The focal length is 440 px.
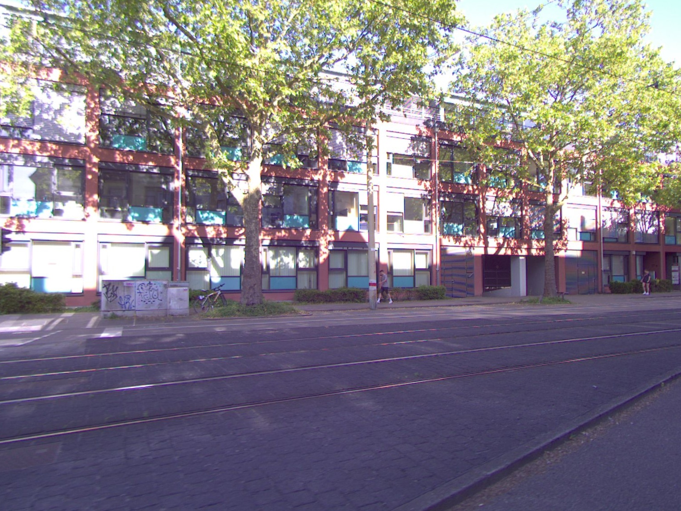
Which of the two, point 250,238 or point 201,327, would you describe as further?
point 250,238

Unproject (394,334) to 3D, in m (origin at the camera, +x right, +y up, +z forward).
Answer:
(1.18, -1.64, 9.53)

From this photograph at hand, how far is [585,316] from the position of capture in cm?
1296

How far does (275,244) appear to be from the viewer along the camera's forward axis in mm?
23873

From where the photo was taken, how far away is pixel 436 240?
90.3ft

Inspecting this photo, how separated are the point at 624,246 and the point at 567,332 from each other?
1208 inches

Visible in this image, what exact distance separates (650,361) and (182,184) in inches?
785

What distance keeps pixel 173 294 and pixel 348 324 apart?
8.42 m

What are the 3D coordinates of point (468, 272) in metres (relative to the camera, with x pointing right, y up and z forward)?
(8.27, -1.03, 28.64)

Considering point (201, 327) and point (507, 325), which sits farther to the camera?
point (201, 327)

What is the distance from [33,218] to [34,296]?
355cm

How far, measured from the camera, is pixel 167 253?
21246 millimetres

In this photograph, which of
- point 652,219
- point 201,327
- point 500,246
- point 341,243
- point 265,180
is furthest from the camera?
point 652,219

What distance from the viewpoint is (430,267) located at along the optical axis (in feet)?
89.7

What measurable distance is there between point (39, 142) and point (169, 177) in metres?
5.36

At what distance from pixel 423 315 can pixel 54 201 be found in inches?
667

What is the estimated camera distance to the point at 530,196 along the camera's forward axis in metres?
31.0

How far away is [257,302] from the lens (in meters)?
17.5

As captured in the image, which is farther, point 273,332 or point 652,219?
point 652,219

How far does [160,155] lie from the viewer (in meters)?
21.0

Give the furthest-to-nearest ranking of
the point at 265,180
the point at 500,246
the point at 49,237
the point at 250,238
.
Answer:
the point at 500,246
the point at 265,180
the point at 49,237
the point at 250,238

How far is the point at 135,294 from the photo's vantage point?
54.5 feet

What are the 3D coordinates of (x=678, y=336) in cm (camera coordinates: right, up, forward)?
(683, -157, 899)
